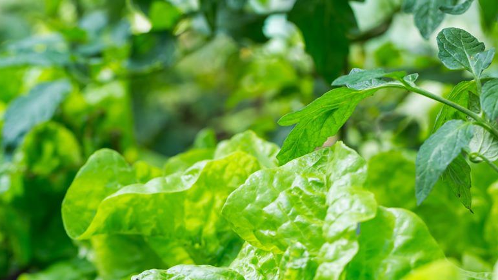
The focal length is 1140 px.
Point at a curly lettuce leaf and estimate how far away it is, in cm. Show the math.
Location: (178, 209)
Opposite edges: (75, 233), (257, 169)
Size in pixels = √((257 − 75)² + (233 − 169)²) = 193 px
Actual size ≈ 13.1 cm
Distance from the camera = focal length × actual size ÷ size in pixels = 1140 × 13.1 ÷ 193 = 77.4 cm
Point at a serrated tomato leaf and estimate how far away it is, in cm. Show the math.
Location: (439, 154)
Opposite edges: (417, 204), (462, 121)
Size in pixels = √((462 − 417)² + (204 − 121)²) = 94 px
Actual size ≈ 5.2 cm
Distance from the camera = focal length × actual size ÷ size in pixels = 1140 × 5.2 ÷ 94 = 63.1 cm
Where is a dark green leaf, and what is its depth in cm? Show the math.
Location: (318, 120)
Opposite edges: (277, 155), (387, 86)
Size in pixels = √((387 − 277)² + (155 − 86)²) = 130 px
Actual size ≈ 8.0 cm
Distance from the camera = focal length × actual size ÷ size in pixels = 1140 × 8.0 ÷ 130 = 70.2 cm
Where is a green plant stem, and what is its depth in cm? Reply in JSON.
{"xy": [472, 116], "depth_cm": 66.1}
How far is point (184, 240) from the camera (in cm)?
79.5
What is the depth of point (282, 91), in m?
1.160
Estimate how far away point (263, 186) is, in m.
0.693
